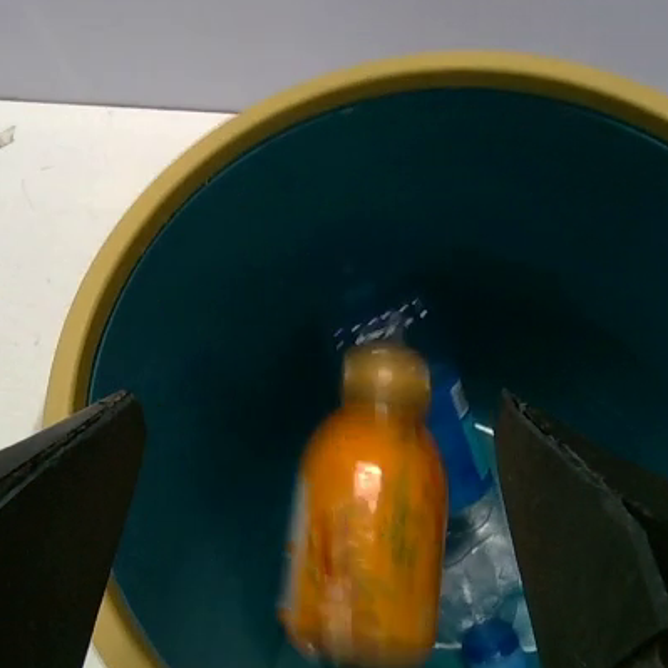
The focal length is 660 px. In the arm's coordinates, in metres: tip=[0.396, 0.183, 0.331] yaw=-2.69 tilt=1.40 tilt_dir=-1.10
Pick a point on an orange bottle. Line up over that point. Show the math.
Orange bottle: pixel (365, 548)
Spot straight below the gripper: (365, 521)
Gap right in the image ≈ 0.000 m
Gap up in the image ≈ -0.009 m
Image right, in the arm's axes = (cos(yaw), sin(yaw)) = (cos(-2.69), sin(-2.69)) = (-0.900, -0.436)
Image up, in the arm's axes = (-sin(yaw), cos(yaw)) = (0.436, -0.900)
Move = gap right · image right + gap up · image up = 0.000 · (-0.900, -0.436) + (-0.009) · (0.436, -0.900) = (-0.004, 0.008) m
New position = tip + move = (0.396, 0.183) + (-0.004, 0.008) = (0.392, 0.191) m
Length of the move = √((-0.004)² + 0.008²) = 0.009 m
Lined up before the move (within 0.02 m)? 0.009 < 0.02, so yes
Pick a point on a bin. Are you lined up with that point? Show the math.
Bin: pixel (621, 268)
Spot straight below the gripper: (365, 521)
Gap right in the image ≈ 0.111 m
Gap up in the image ≈ 0.105 m
Image right, in the arm's axes = (cos(yaw), sin(yaw)) = (cos(-2.69), sin(-2.69)) = (-0.900, -0.436)
Image up, in the arm's axes = (-sin(yaw), cos(yaw)) = (0.436, -0.900)
Move = gap right · image right + gap up · image up = 0.111 · (-0.900, -0.436) + 0.105 · (0.436, -0.900) = (-0.054, -0.143) m
New position = tip + move = (0.396, 0.183) + (-0.054, -0.143) = (0.342, 0.040) m
Length of the move = √((-0.054)² + (-0.143)²) = 0.153 m
Lined up (within 0.02 m)? 0.153 ≥ 0.02, so no
